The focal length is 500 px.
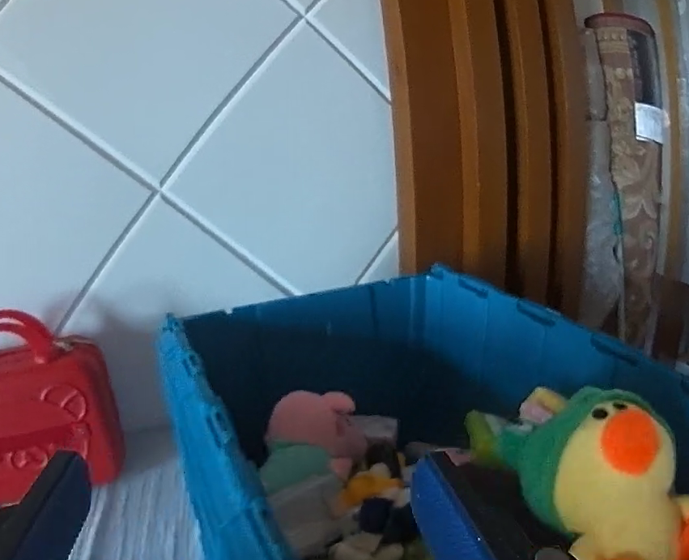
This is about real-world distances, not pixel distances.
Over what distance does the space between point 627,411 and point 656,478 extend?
0.171 ft

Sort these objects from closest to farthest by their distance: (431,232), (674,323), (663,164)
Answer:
(431,232) < (663,164) < (674,323)

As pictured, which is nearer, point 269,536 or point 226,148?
point 269,536

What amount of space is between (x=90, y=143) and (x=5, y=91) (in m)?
0.178

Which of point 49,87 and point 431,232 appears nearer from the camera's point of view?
point 49,87

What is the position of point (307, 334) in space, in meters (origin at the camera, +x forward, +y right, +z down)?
(0.672, -0.050, 0.073)

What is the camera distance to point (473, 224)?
3.123 feet

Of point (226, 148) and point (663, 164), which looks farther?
point (663, 164)

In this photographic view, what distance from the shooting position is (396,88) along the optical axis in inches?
34.36

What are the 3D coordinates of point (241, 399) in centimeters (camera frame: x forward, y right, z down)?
(64.6, -13.6, 16.1)

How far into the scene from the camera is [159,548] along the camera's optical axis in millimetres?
574

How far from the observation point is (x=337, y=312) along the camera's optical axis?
68.6cm

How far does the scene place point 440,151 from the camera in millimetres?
906

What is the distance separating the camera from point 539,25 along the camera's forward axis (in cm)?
91.5

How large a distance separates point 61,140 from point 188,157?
21.9 centimetres

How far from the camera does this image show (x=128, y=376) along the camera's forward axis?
32.95 inches

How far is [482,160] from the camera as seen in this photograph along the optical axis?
0.909 meters

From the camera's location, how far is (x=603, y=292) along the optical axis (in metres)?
1.146

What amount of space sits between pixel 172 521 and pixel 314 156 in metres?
0.674

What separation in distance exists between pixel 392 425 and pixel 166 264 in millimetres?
469

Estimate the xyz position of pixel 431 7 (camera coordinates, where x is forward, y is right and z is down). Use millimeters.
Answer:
(833, 184, -509)

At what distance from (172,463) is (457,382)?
1.596 ft

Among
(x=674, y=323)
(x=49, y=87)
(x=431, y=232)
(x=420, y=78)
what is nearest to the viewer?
(x=49, y=87)
